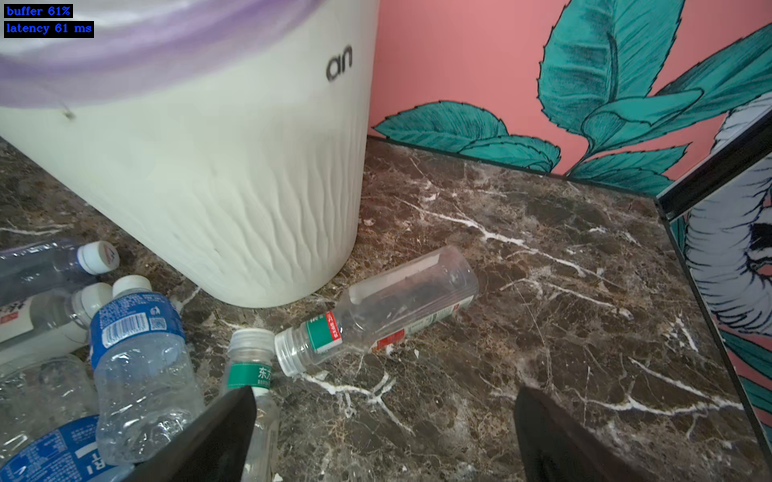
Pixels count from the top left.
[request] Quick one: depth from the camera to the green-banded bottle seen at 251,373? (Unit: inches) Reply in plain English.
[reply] The depth is 9.2 inches.
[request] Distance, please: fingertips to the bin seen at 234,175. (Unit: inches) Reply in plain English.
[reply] roughly 5.1 inches
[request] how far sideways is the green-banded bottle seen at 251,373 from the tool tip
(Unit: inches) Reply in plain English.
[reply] For the green-banded bottle seen at 251,373: 4.4 inches left.
